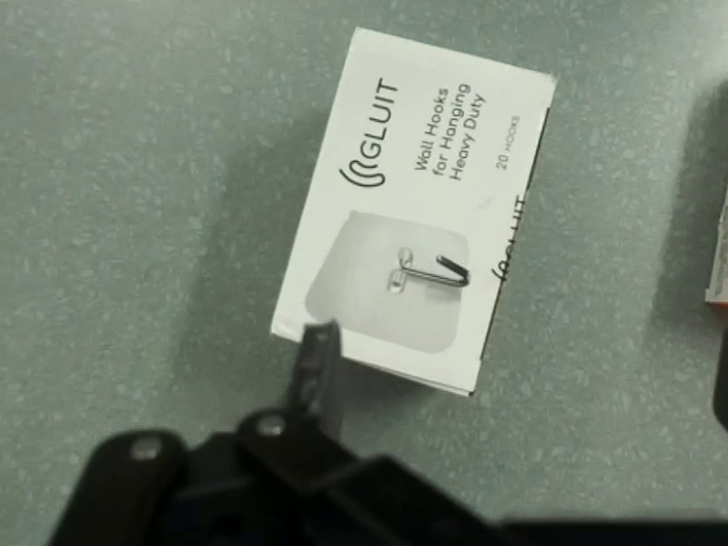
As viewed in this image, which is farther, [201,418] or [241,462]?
[201,418]

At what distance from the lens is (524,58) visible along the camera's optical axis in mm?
377

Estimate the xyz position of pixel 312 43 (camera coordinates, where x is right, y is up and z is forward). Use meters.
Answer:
(-0.028, 0.125, 0.389)

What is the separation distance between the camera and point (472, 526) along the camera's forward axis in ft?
0.286

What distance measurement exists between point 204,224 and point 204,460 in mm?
287

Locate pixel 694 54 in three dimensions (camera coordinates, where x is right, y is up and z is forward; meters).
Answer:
(0.173, 0.115, 0.368)

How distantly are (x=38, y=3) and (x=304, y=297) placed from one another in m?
0.252

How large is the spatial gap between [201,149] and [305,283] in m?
0.140

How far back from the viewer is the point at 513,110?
0.285m

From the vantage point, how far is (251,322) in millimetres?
387

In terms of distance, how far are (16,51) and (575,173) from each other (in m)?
0.315

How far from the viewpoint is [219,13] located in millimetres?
394

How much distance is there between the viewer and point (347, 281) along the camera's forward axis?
289 millimetres

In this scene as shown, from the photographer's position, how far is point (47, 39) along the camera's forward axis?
40.3 centimetres

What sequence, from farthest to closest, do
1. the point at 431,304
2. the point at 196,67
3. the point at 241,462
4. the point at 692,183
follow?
the point at 196,67
the point at 692,183
the point at 431,304
the point at 241,462

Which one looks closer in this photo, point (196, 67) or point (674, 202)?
point (674, 202)

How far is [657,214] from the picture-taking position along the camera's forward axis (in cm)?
36.7

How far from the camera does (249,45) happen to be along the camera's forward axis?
1.286 feet

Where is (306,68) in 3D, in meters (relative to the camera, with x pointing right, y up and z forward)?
(-0.031, 0.111, 0.389)

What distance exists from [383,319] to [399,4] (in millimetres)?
191

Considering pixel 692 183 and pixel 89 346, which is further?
pixel 89 346

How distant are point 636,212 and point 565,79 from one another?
0.261 feet

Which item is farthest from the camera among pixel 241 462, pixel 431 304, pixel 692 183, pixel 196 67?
pixel 196 67
